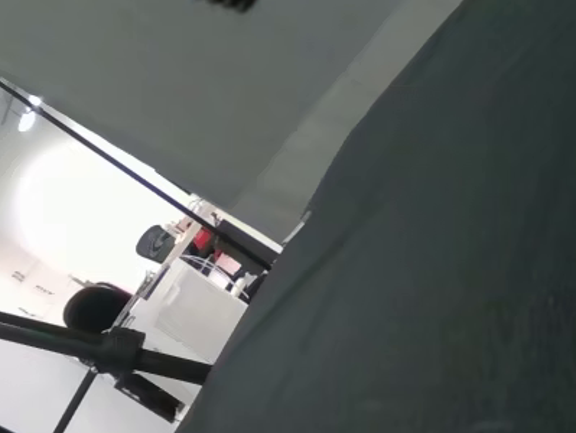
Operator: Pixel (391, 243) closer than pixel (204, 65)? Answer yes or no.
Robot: yes
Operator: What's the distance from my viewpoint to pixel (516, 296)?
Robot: 26 cm
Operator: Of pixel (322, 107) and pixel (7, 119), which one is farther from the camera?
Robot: pixel (7, 119)
